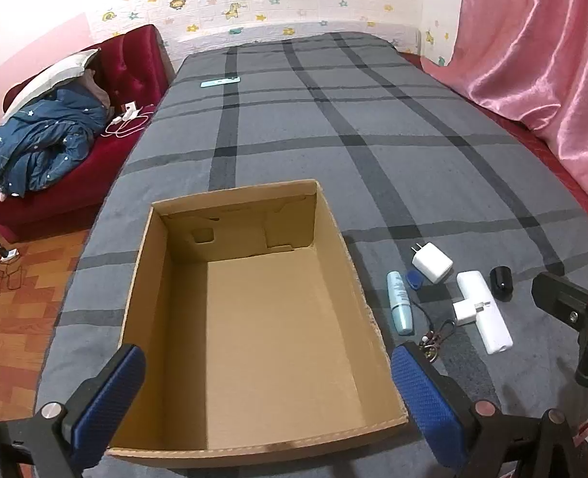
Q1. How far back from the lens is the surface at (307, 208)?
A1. Roughly 39.6 centimeters from the viewpoint.

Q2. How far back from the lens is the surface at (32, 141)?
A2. Roughly 91.1 centimeters from the viewpoint.

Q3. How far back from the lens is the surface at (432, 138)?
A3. Roughly 68.2 centimeters from the viewpoint.

